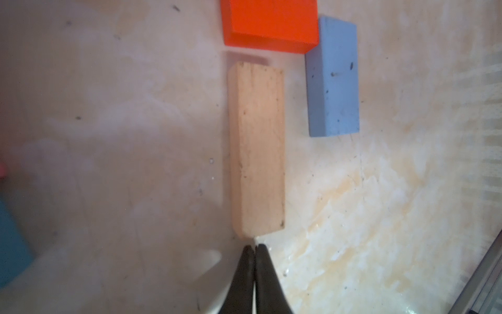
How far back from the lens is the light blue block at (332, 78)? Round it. I'd say 10 centimetres.
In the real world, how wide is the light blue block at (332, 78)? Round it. That'd be about 3 centimetres.
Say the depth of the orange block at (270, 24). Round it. 8 centimetres from the camera.
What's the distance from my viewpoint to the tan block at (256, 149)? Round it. Roughly 8 centimetres.
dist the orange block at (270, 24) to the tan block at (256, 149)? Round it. It comes to 6 centimetres.
